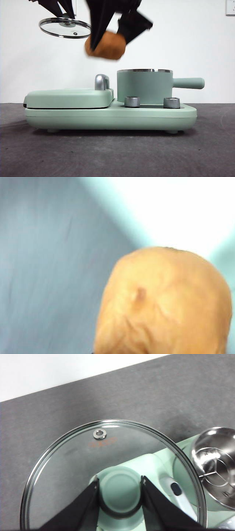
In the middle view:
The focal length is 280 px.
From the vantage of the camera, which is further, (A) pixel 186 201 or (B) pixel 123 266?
(A) pixel 186 201

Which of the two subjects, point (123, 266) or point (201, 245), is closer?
point (123, 266)

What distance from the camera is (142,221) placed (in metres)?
0.204

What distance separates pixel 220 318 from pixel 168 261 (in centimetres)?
2.5

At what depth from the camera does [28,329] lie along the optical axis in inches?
12.41

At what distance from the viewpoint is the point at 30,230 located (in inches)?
12.76

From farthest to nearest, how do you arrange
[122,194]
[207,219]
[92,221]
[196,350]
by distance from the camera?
[92,221], [122,194], [207,219], [196,350]

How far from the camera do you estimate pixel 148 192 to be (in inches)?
8.03

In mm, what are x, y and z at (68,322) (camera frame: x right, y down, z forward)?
(-52, 60, 302)

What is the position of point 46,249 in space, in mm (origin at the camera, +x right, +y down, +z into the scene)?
(-76, -17, 317)

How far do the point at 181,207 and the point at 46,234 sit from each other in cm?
17.3

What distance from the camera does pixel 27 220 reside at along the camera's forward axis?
326 millimetres

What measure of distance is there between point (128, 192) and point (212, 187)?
0.060 metres

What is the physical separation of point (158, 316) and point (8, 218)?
290 millimetres

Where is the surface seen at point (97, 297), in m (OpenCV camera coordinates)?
(-0.021, 0.033, 0.295)

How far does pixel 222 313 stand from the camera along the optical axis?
3.38 inches

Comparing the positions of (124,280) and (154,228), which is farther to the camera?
(154,228)

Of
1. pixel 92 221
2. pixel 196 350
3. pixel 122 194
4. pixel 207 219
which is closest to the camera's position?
pixel 196 350

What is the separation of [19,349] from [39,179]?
18.6 centimetres

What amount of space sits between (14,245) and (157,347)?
0.280 m

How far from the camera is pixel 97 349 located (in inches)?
3.63

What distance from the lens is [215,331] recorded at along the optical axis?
83 millimetres

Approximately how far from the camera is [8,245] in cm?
33.1
